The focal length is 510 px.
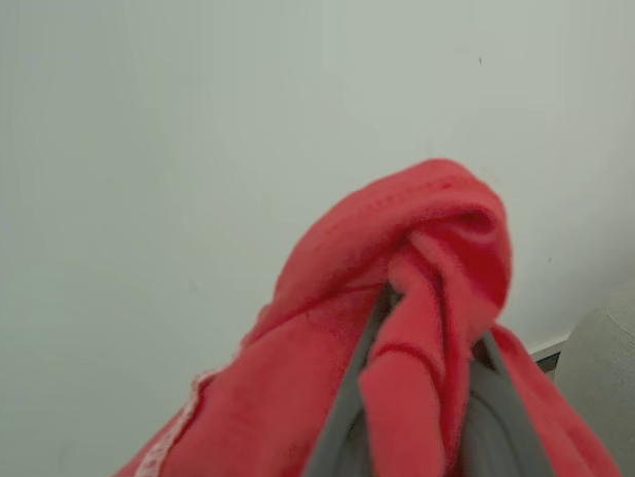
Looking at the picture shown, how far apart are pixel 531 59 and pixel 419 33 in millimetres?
181

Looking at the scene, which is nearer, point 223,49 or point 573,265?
point 223,49

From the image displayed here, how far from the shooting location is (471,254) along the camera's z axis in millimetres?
93

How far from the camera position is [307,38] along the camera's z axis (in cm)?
58.5

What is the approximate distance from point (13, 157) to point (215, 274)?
0.235 m

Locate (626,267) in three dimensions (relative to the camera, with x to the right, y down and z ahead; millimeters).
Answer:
(599, 55, 894)

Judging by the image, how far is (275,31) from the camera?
57.3cm

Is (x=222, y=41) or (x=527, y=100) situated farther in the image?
(x=527, y=100)

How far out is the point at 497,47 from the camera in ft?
2.136

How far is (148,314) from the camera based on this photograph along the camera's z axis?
0.650m

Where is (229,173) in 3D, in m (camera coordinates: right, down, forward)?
(-0.098, -0.074, 0.617)

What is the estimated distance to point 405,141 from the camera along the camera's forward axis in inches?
26.20

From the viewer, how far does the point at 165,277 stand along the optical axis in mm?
640

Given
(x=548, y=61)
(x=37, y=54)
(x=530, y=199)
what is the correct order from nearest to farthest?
1. (x=37, y=54)
2. (x=548, y=61)
3. (x=530, y=199)

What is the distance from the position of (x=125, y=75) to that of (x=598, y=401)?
633mm

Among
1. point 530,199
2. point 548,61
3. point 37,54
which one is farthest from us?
point 530,199

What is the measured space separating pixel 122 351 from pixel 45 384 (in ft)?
0.297

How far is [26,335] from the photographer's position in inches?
24.38

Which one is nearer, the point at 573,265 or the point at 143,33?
the point at 143,33

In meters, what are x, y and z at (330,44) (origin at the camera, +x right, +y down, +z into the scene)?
(0.018, -0.223, 0.593)

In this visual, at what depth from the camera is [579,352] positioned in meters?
0.587

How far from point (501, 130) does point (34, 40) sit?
552 mm

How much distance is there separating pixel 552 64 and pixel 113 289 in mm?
647
